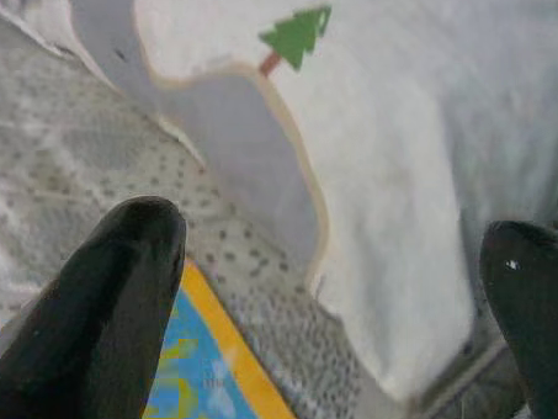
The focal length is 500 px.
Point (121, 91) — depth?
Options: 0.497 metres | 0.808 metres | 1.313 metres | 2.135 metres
0.497 metres
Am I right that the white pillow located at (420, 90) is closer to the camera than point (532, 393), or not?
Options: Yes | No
No
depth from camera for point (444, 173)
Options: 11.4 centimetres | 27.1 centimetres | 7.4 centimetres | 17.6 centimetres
27.1 centimetres
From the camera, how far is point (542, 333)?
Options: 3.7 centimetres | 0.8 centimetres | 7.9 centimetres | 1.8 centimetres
7.9 centimetres
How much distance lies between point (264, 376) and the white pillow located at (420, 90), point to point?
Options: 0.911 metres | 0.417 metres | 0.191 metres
0.191 metres
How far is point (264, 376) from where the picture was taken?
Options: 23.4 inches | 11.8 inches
11.8 inches
